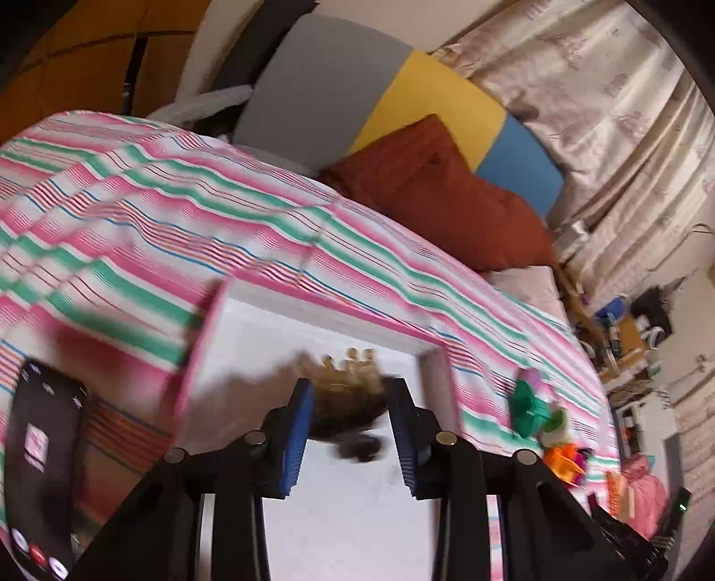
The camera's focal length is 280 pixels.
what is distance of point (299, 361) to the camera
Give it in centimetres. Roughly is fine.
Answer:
It's roughly 18 centimetres from the lens.
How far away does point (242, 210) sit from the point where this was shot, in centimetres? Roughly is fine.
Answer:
Approximately 25 centimetres.
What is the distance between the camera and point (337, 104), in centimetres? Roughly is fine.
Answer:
Approximately 63 centimetres.
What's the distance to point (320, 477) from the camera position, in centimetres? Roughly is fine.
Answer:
About 14 centimetres.
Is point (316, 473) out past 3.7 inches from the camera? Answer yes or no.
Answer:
Yes
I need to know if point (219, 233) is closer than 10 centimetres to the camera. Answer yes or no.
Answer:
No
